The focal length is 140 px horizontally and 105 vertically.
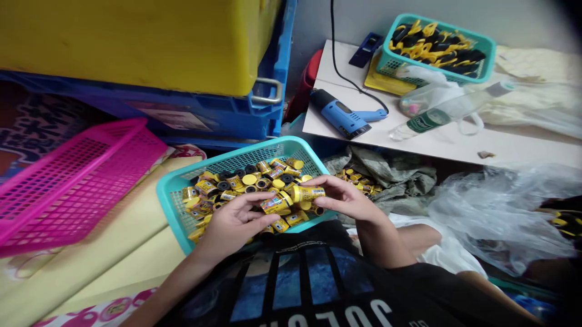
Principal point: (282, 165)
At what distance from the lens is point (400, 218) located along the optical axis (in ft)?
1.876

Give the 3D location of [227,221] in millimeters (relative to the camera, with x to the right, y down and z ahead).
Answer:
(-70, 95, 183)

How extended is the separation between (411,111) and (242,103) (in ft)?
1.911

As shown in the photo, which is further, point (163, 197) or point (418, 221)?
point (418, 221)

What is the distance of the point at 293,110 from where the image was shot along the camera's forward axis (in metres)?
0.762

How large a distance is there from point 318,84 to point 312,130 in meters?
0.264

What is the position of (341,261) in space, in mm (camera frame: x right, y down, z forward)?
(72, 156, 175)

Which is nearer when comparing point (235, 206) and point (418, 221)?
point (235, 206)

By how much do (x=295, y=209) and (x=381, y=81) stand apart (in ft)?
2.155

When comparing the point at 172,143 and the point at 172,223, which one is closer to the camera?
the point at 172,223

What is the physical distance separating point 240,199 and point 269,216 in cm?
5.0

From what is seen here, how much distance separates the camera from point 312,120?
0.460 metres

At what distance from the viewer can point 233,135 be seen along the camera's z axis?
0.401 m

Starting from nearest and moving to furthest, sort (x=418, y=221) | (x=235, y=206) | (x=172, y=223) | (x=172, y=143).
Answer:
(x=235, y=206)
(x=172, y=223)
(x=172, y=143)
(x=418, y=221)

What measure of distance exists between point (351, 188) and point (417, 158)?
0.919m

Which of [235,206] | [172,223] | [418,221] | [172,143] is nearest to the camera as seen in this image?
[235,206]

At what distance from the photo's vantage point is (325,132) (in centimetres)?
45.0

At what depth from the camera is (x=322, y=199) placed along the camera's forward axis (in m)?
0.193

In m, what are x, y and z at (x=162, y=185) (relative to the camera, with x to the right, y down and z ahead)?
(-0.256, 0.058, 0.305)

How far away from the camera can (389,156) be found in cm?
74.8

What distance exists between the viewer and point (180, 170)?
318mm

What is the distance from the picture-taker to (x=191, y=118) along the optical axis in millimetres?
304

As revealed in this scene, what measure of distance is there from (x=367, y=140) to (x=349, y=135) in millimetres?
94
